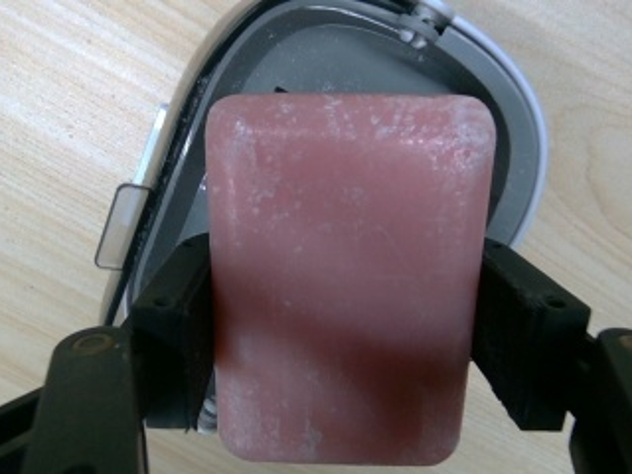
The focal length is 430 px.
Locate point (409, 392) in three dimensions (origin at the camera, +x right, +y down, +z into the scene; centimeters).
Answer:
(1.8, 3.0, 8.3)

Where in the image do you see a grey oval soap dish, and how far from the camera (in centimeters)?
[514,127], 12.6 centimeters

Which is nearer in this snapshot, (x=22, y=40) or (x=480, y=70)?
(x=480, y=70)

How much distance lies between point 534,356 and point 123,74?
0.467 feet

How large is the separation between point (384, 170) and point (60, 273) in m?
0.151

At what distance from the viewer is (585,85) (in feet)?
0.452

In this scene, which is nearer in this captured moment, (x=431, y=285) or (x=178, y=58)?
(x=431, y=285)

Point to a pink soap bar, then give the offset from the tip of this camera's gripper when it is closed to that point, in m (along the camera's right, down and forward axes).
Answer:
(346, 275), offset (0.001, 0.001, -0.035)

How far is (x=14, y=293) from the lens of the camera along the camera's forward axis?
17.3 centimetres

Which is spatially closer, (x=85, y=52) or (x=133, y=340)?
(x=133, y=340)

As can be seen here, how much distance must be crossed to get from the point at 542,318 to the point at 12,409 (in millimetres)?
83

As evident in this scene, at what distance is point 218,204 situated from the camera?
7.6 centimetres

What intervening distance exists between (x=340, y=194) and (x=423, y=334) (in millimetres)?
31

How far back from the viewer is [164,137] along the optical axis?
141 mm

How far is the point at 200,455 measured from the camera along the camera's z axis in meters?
0.205

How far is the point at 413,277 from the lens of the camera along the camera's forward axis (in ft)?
0.255

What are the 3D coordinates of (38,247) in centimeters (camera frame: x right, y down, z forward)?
(-11.0, 0.4, 16.5)

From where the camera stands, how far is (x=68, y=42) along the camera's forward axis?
0.137 meters

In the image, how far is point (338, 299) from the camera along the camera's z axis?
0.079 meters
